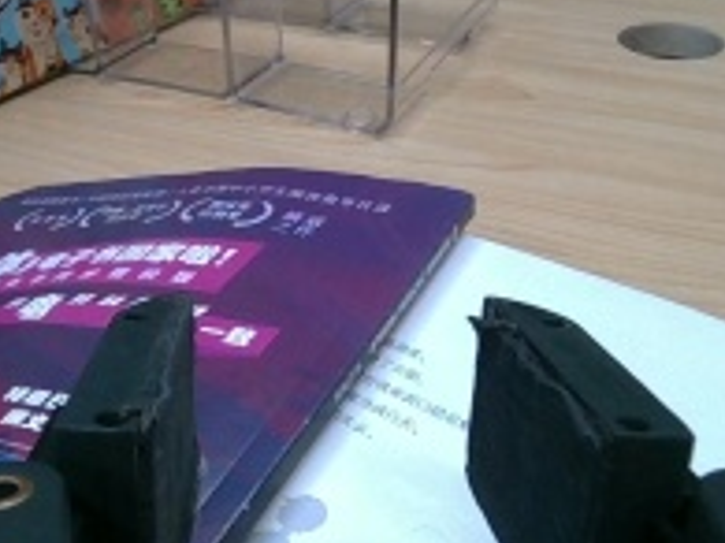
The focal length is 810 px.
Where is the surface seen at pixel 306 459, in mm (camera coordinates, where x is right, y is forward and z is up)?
(-11, 158, -37)

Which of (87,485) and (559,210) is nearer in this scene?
(87,485)

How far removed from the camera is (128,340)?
0.294 feet

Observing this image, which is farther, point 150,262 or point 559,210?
point 559,210

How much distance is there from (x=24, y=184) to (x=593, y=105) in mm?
248

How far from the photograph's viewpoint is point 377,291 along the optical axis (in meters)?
0.189

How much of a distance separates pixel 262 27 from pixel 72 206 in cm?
15.7

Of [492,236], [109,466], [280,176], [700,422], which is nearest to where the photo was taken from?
[109,466]

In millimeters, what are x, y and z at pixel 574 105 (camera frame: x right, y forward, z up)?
(92, 376, 72)

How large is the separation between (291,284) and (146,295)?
0.036 m

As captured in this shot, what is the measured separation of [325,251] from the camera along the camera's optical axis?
0.204m

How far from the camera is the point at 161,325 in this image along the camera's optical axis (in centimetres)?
9.4

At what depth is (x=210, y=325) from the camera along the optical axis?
0.180 metres

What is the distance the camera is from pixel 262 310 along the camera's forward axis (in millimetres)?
185

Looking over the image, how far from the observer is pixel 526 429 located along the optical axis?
0.298ft

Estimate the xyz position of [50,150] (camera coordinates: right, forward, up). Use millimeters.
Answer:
(-138, 349, 54)

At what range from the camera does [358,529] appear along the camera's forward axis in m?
0.146

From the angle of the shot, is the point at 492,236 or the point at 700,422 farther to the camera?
the point at 492,236

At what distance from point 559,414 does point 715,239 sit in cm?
23.3

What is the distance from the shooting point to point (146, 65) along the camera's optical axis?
42.0 centimetres

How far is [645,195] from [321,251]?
0.161 m

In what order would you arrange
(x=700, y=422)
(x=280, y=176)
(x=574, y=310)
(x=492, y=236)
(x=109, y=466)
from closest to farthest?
(x=109, y=466) → (x=700, y=422) → (x=574, y=310) → (x=280, y=176) → (x=492, y=236)

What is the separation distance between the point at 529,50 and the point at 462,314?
0.270 metres
